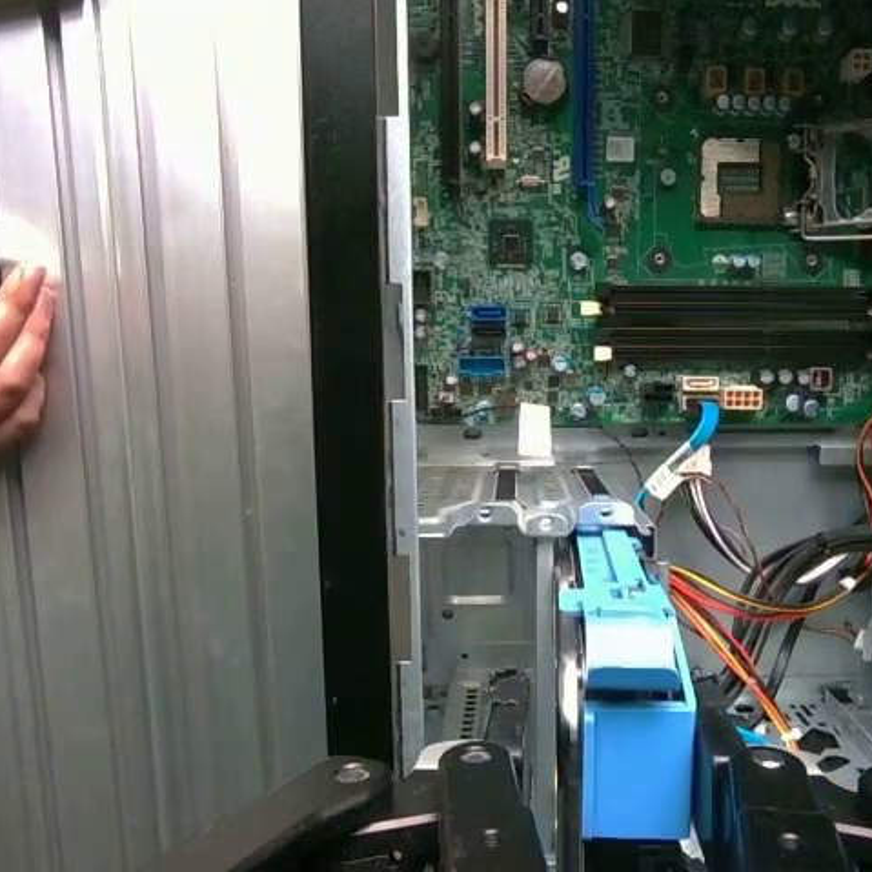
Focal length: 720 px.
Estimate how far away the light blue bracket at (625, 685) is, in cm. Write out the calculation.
Actual size: about 2.0 cm
Opposite edges: (584, 690), (691, 679)
Size in the image = sqrt((691 - 584)^2 + (690 - 679)^2) = 108 px
Distance from the camera = focal length * actual size / size in the image = 720 * 2.0 / 108 = 13.3 cm
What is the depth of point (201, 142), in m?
0.352
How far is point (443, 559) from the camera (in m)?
0.382
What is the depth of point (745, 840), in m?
0.087
